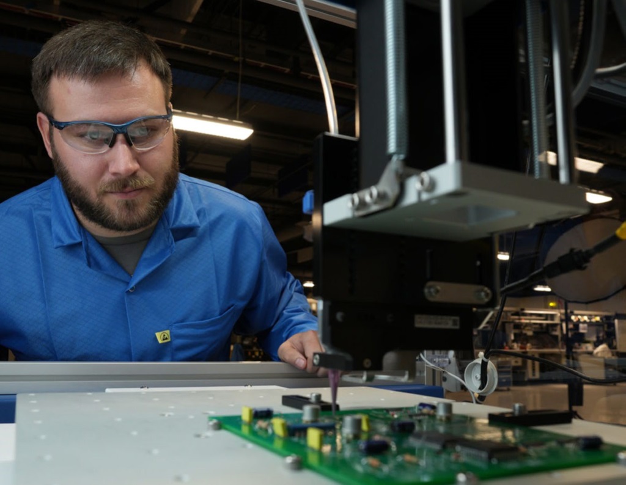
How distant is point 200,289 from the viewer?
1.65 meters

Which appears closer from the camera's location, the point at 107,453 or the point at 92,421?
the point at 107,453

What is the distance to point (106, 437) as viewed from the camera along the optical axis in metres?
0.61

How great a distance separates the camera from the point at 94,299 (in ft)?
5.02

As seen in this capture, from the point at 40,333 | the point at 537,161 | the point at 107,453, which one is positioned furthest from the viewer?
the point at 40,333

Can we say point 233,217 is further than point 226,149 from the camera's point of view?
No

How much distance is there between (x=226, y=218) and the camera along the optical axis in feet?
5.92

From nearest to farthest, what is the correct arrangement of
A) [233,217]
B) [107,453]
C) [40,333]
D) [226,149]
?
[107,453]
[40,333]
[233,217]
[226,149]

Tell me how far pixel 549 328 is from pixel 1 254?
5.52m

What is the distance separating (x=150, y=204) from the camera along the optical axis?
1500 mm

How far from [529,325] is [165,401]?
6701 millimetres

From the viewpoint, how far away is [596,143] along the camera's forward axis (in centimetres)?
348

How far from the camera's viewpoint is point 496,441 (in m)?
0.60

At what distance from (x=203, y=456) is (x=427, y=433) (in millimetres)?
231

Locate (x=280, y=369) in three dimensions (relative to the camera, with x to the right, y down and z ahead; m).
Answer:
(-0.08, 0.31, 1.39)

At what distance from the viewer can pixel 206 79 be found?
6.56m

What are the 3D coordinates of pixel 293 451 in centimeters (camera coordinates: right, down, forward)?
(-2, 20, 53)

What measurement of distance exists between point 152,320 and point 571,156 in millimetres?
1217

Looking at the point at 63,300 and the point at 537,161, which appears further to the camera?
the point at 63,300

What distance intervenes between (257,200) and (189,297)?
9918mm

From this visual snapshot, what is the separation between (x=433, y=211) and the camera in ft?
1.93

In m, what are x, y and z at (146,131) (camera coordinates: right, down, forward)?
(-0.42, -0.28, 1.42)

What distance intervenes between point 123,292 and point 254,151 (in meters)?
7.91
